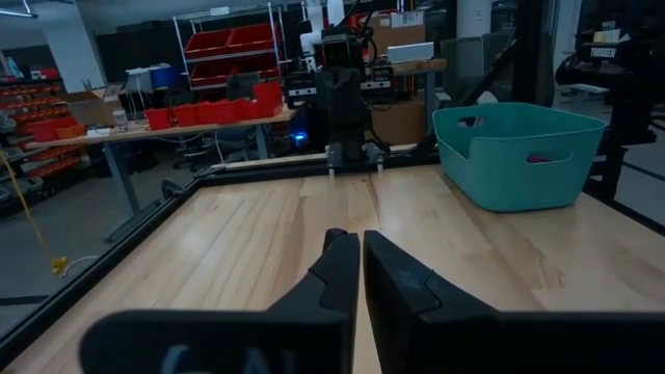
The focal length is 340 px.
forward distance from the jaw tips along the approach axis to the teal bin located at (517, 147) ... 35.1 centimeters
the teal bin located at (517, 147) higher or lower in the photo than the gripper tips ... higher
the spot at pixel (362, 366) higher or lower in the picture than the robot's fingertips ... lower
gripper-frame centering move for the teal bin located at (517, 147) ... 23.7 centimeters to the right / 4.4 centimeters down
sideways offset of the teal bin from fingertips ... 23.7 centimeters to the right
